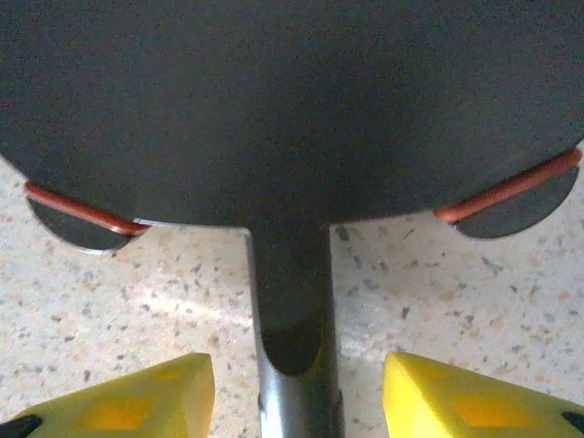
In this picture, how far from the camera is the brush handle seen at x=295, y=385? Answer in a sentence.
=> It's 3.5 inches away.
Say how far the brush handle seen at x=295, y=385 is from the surface at x=187, y=134. Answer in a sentence.
=> The distance is about 2.3 inches.
Quick one: depth of the surface at x=213, y=117? Tell me briefly.
=> 3.3 inches.
Need to know if the surface at x=187, y=134 is further from the camera than the surface at x=527, y=280. Return a boolean.
=> false
I'd like to know the distance between the surface at x=63, y=236 and the surface at x=53, y=43. Tell me briefly.
=> About 1.7 inches apart.
distance the surface at x=527, y=280 and the surface at x=44, y=23
Tell me briefly.
=> Around 5.1 inches, point to point.
How far back from the lens is the surface at x=484, y=236? Tell me briefly.
=> 3.4 inches or so.
Give me the range from the camera to the surface at x=53, y=43. Answer in a sentence.
=> It's about 3.3 inches away.
